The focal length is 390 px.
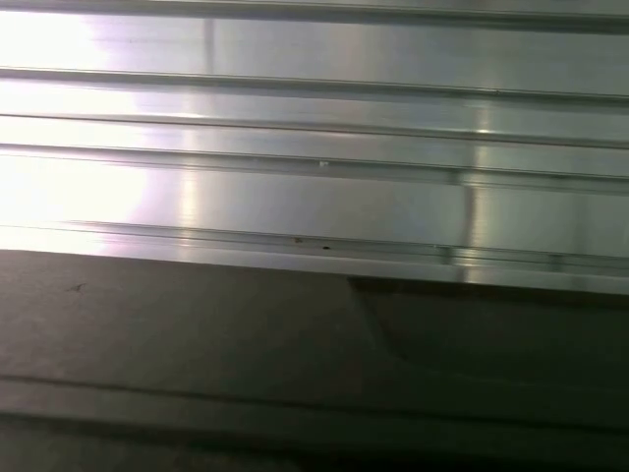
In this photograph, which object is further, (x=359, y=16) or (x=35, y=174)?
(x=35, y=174)

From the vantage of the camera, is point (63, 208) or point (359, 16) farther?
point (63, 208)

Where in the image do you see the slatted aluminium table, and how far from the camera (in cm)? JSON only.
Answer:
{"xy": [296, 177], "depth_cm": 21.2}

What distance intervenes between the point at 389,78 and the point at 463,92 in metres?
0.038

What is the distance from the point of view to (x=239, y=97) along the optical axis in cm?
20.3

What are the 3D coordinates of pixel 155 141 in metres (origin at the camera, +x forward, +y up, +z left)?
(0.209, 0.053, 0.085)

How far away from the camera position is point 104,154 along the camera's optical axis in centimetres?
21.5

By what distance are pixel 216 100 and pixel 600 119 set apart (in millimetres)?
197

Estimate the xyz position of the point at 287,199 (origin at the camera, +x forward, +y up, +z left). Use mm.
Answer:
(214, 22, 15)

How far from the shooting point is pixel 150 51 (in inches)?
7.91

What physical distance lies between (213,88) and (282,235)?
85 mm

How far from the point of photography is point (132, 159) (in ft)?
0.704

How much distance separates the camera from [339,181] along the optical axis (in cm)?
21.2

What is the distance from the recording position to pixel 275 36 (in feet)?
0.649

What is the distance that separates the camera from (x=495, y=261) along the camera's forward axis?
0.214 meters

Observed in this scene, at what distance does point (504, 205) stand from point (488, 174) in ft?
0.061

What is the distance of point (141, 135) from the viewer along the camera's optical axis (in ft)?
0.685
